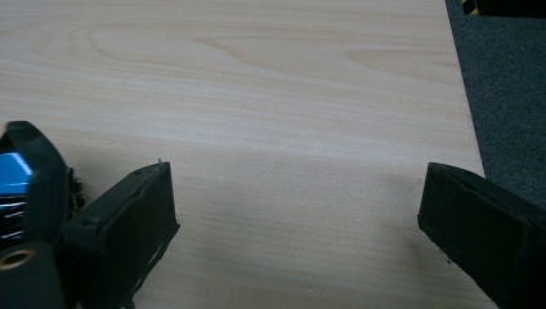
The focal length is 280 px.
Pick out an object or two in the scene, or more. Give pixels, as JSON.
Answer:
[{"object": "car", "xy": [14, 187]}]

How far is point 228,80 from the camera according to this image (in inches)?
5.82

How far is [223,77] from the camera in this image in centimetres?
14.9

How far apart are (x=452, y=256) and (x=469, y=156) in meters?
0.061

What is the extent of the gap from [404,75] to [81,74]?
176mm

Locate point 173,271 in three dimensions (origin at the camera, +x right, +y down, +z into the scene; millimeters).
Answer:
(-37, 43, 103)

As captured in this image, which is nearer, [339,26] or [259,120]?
[259,120]

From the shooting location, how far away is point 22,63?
0.539 feet

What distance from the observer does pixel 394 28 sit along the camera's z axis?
0.523 ft

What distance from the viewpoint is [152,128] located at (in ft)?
0.445

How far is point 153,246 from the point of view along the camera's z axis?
74mm

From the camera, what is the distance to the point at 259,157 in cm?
12.4

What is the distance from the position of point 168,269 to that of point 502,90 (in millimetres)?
1124

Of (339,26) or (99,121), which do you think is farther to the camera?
(339,26)

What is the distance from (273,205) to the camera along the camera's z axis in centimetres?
11.3

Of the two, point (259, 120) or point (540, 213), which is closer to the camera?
point (540, 213)

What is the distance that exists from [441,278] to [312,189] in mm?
55

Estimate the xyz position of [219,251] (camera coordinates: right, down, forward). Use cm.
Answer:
(-2.0, 3.7, 10.6)
